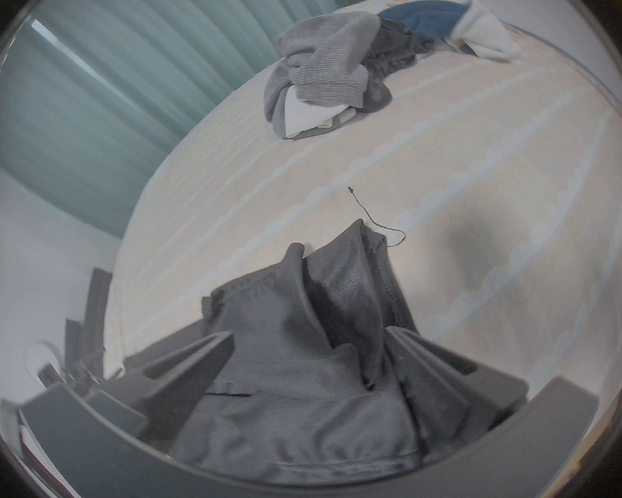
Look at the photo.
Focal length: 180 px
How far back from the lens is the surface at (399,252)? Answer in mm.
around 131 mm
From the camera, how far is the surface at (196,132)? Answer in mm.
around 712 mm
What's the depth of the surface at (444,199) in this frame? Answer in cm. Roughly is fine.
around 13 cm
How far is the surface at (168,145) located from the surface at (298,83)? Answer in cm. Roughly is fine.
around 156 cm
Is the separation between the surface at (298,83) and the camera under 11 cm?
no
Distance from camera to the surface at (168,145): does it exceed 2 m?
no
